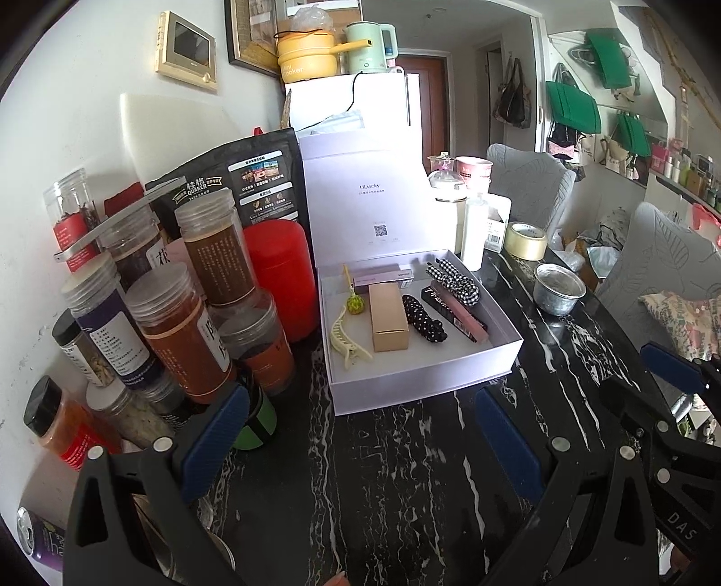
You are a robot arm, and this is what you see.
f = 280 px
Guess how far the black dotted scrunchie at (424, 318) is from the lens. 356 mm.
Is the spot at (265, 122) farther from the camera than the cream hair clip at (343, 341)? (yes/no) Yes.
Does the camera see the small green-topped pin at (355, 303) from a shorter distance than the white gift box at (406, 388)? (yes/no) No.
How much farther than the tan carton at (389, 318) is the spot at (371, 165) from the camera? 118 mm.
Measure the pink-and-black long carton at (455, 311) to the checked bow at (455, 282), straight line. 48 mm.
Judging from the image, how far is the small green-topped pin at (355, 303) from the spot at (553, 296)? 306 mm.
